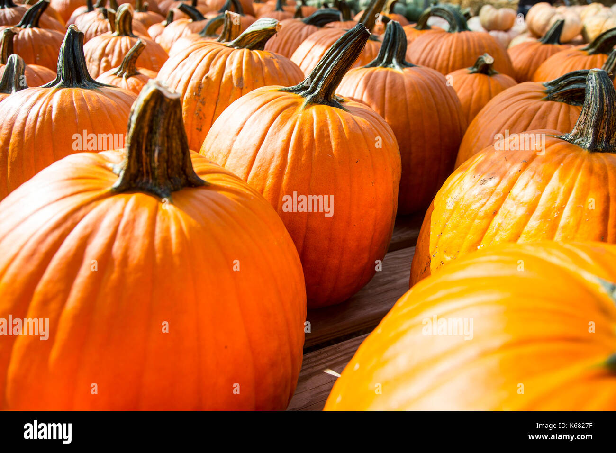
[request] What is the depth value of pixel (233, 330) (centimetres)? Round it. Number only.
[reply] 61
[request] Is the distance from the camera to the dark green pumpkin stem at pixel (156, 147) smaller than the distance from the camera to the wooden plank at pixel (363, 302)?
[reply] yep
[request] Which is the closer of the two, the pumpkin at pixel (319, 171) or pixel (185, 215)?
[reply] pixel (185, 215)
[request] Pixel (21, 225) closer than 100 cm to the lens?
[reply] yep
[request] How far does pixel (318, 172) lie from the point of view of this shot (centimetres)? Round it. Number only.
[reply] 79
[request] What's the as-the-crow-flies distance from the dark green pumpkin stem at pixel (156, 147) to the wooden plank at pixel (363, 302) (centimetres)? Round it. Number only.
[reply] 38
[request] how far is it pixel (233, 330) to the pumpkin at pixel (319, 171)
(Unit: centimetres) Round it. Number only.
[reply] 25
